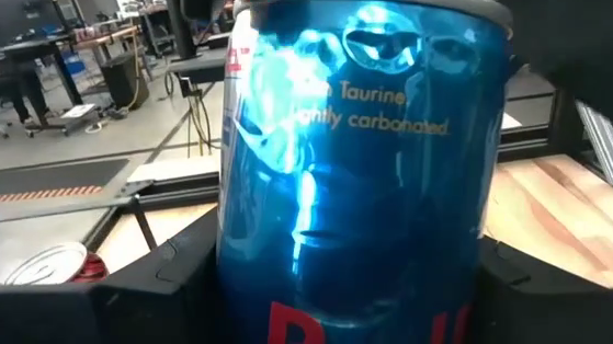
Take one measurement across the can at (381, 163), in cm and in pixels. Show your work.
Physical span ≈ 4.8 cm
Edges: (222, 157), (491, 168)
Span in pixels = √((491 − 222)² + (168 − 157)²) = 269 px
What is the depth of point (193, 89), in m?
1.048
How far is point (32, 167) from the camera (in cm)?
304.2
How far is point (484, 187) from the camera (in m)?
0.062
